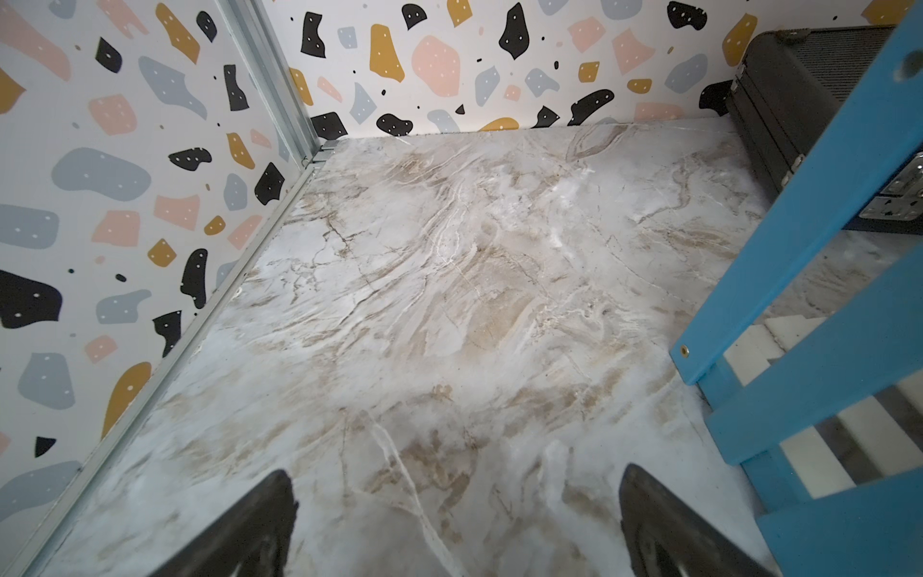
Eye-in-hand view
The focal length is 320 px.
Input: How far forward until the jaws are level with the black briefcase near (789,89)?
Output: Around 22.2 centimeters
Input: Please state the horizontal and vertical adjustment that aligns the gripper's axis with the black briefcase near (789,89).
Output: Right: 25.2 centimeters; up: 11.0 centimeters
